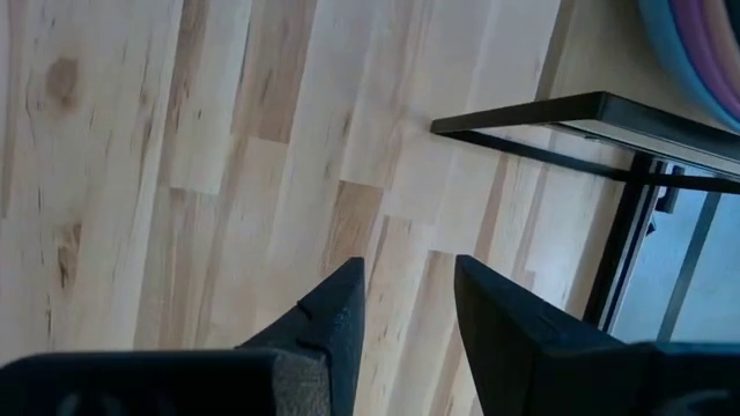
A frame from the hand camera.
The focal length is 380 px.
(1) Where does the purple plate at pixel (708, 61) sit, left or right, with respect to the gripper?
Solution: right
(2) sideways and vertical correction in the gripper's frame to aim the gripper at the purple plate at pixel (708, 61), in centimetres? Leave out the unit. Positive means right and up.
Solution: [11.4, 5.9]
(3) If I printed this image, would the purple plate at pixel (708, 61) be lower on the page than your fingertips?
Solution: no
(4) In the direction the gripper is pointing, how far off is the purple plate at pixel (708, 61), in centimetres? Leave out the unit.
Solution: 5.4
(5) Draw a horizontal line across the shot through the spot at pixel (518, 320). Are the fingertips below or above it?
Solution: above
